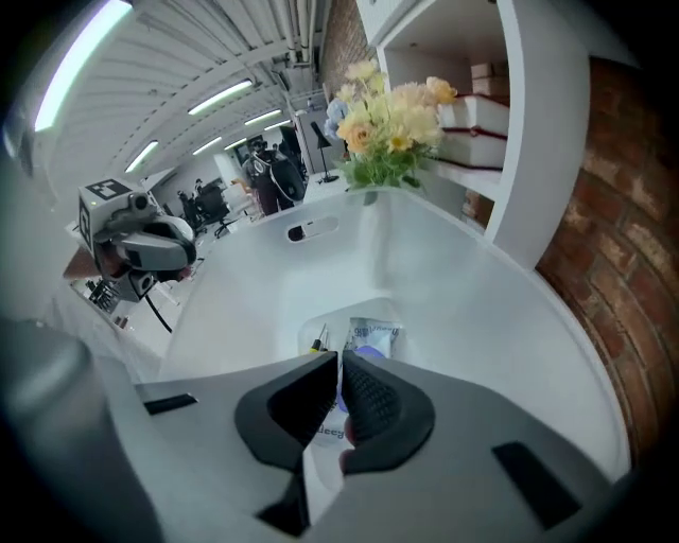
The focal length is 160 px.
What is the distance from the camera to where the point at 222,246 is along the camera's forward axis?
0.184 meters

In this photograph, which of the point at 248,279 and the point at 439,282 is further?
the point at 248,279

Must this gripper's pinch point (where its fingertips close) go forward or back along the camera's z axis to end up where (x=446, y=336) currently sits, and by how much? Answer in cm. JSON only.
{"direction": "forward", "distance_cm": 7.0}

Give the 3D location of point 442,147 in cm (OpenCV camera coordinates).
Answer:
(16.9, -20.9, 19.7)

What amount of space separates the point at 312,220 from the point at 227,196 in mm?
4132

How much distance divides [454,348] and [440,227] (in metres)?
0.143

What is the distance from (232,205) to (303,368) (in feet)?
13.878

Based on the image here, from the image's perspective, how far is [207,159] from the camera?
10.360 feet

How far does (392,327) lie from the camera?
0.909 feet

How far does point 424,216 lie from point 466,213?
17.08 inches

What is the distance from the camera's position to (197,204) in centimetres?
299.2

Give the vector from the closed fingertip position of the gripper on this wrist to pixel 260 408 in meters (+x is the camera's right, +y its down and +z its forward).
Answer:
(-0.020, -0.008, -0.065)

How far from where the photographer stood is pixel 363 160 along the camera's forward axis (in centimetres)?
19.0

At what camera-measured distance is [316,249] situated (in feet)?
0.860

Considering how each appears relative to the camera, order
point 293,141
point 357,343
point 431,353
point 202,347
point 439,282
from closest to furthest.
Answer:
point 202,347 < point 439,282 < point 431,353 < point 357,343 < point 293,141

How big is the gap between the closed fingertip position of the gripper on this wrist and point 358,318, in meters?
0.208

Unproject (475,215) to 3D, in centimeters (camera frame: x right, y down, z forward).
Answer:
(42.7, -18.5, 40.2)

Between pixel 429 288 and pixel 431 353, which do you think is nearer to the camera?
pixel 429 288

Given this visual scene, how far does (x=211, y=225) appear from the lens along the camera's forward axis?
3379 mm

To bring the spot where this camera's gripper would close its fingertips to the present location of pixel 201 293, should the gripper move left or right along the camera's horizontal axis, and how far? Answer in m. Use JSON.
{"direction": "left", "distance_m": 0.136}

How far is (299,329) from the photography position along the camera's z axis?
345 millimetres

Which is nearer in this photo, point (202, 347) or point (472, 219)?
point (202, 347)

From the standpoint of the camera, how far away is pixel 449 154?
192mm

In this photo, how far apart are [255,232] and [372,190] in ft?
0.594

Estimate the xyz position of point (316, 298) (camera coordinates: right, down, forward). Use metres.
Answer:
(-0.052, 0.053, 0.346)

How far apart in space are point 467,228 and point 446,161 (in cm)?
18.4

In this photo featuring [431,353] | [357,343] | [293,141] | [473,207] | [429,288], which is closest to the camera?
[429,288]
